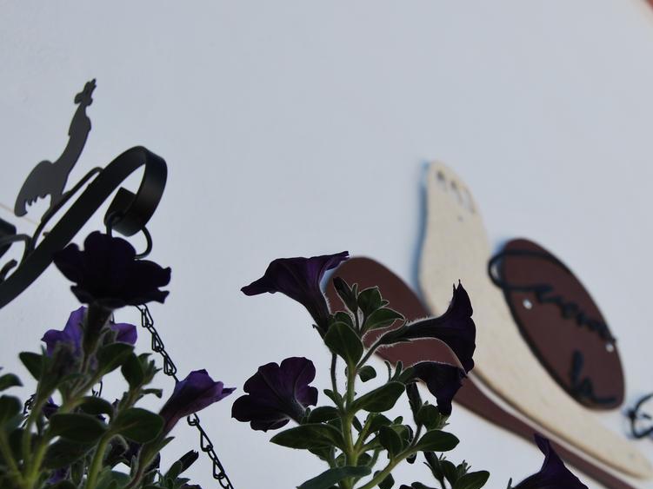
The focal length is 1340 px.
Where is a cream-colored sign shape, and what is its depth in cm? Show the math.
Pixel: (497, 326)
Edges: (429, 168), (642, 478)
Size in pixels = √((642 − 429)² + (478 − 168)²) = 376 px
Physical size ≈ 82.3 cm
Distance = focal length × physical size / size in pixels = 1340 × 82.3 / 376 = 293.3 cm
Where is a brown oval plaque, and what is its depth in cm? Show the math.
Pixel: (560, 323)
Edges: (509, 243), (616, 406)
Size in pixels = √((616 − 509)² + (406 − 243)²) = 195 px
Physical size ≈ 46.2 cm
Distance = focal length × physical size / size in pixels = 1340 × 46.2 / 195 = 317.5 cm
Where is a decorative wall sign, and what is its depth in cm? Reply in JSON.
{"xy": [469, 387], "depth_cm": 269.7}
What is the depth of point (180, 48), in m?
2.52
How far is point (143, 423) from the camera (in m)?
1.53
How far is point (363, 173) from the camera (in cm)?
277.7
